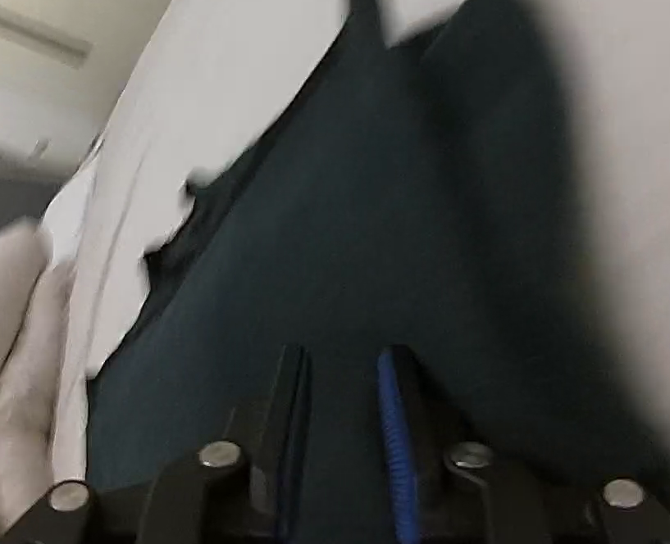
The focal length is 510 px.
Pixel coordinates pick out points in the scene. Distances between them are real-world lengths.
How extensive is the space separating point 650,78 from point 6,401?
1070mm

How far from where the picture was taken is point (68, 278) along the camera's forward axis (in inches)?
44.18

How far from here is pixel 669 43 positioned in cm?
10.6

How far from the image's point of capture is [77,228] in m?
1.42

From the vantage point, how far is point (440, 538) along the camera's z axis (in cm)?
6.9

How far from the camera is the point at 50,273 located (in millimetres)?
1085

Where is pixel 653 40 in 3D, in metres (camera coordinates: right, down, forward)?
(0.090, -0.063, 0.111)

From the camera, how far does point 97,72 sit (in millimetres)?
2330

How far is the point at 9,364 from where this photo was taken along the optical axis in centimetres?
88.7

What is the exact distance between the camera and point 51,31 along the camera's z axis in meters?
2.08

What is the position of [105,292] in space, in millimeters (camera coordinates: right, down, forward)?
(-355, 38, 726)

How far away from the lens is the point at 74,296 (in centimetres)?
104.0

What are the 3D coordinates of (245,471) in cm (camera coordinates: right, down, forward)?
(-1.5, 3.4, 7.9)
